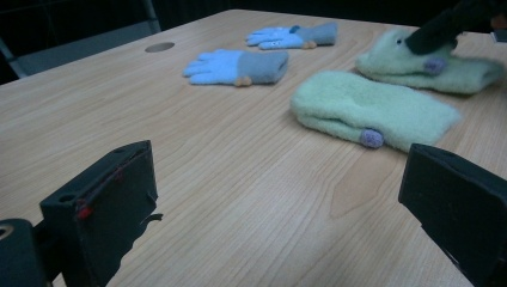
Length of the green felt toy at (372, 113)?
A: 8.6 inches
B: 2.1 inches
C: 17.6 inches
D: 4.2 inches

D

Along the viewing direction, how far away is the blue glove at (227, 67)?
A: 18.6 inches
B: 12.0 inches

B

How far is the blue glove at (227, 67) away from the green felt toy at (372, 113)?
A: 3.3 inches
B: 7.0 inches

B

